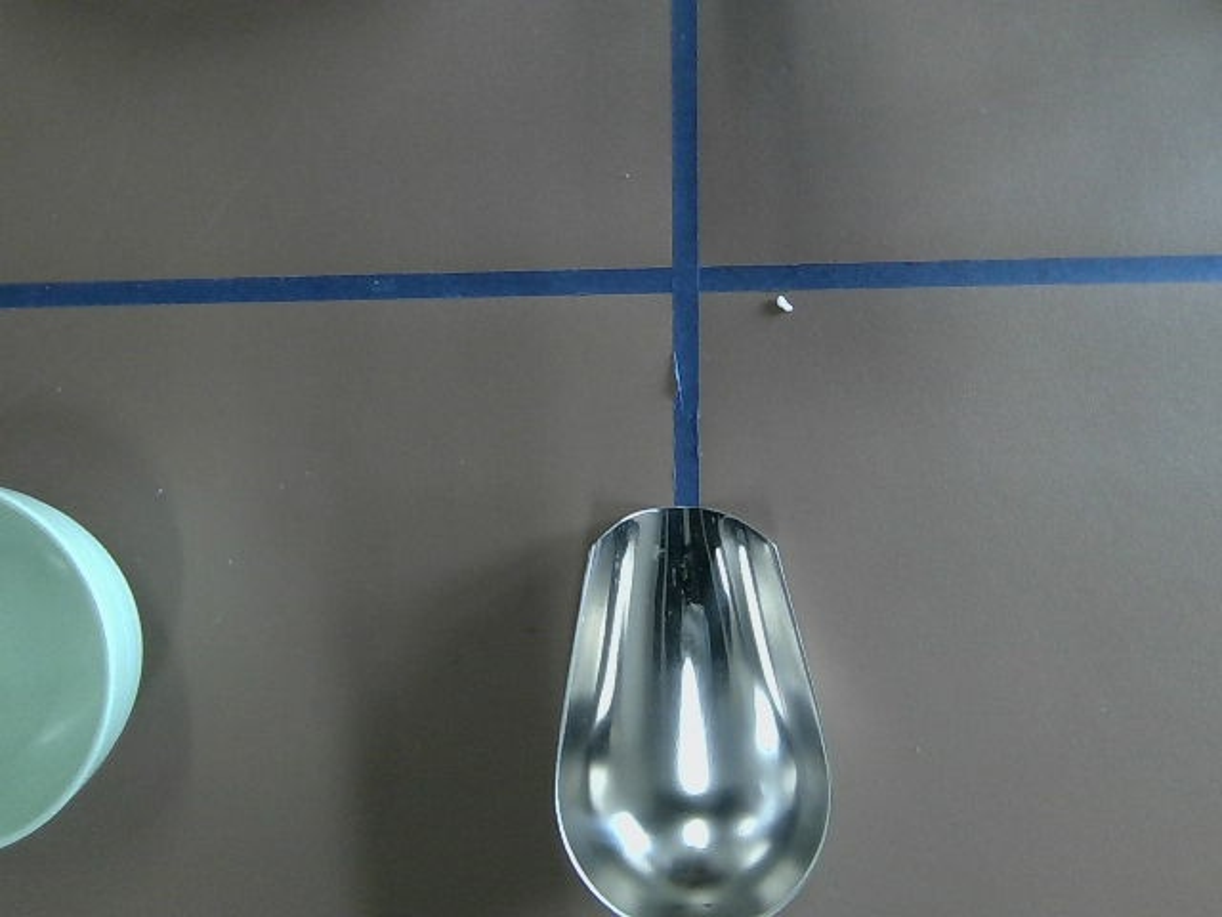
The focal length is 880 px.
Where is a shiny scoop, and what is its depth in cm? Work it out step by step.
Pixel: (694, 788)
Edge pixels: (564, 712), (816, 712)
Size in the image = 816 - 564 = 252 px
Actual size: about 9.2 cm
Depth = focal length * actual size / size in the image = 880 * 9.2 / 252 = 32.1 cm
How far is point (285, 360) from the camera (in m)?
0.36
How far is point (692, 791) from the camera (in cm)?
32.3
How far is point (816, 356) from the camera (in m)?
0.35
